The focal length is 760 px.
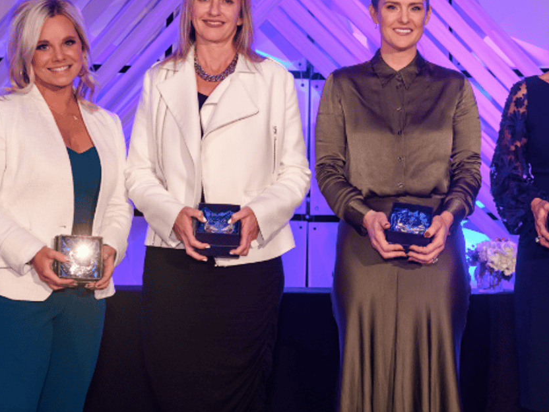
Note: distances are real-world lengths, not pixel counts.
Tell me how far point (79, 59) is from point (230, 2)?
49 cm

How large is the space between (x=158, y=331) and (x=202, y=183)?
0.46 metres

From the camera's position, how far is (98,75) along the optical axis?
3.25 metres

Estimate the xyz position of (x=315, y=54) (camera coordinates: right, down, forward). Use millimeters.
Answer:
(209, -777, 3870)

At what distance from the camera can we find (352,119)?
236 centimetres

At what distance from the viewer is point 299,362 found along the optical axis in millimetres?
2962

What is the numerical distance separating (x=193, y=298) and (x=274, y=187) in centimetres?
41

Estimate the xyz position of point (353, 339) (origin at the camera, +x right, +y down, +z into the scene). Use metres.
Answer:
(0.24, 0.40, 2.27)

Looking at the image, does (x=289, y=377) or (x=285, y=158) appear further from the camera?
(x=289, y=377)

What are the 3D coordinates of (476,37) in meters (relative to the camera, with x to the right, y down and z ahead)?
(0.93, -0.77, 3.43)

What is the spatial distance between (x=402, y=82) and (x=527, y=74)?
1.21 meters

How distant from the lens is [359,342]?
227 cm

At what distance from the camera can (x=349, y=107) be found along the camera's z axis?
237cm

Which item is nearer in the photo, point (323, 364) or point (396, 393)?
point (396, 393)

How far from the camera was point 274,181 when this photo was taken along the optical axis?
236 centimetres

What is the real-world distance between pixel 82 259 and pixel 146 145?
19.1 inches

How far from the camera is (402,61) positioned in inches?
94.3

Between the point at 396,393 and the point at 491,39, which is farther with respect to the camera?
the point at 491,39

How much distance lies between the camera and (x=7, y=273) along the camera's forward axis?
2073 mm

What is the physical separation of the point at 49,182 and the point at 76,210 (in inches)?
4.4

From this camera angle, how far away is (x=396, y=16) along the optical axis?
91.9 inches
